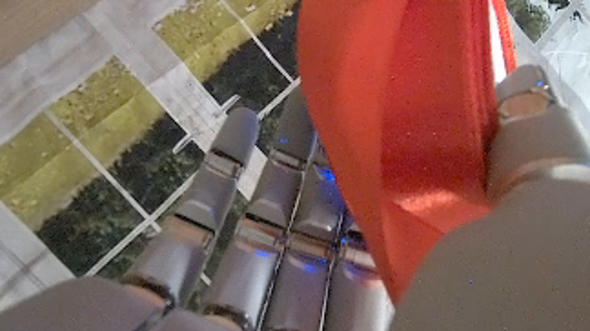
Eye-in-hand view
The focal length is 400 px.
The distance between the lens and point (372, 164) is 0.101 m.
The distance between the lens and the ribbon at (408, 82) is 0.098 m.
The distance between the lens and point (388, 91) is 0.100 m.
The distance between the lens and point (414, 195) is 0.101 m.
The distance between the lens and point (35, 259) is 0.358 m.
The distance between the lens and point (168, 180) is 0.396 m.
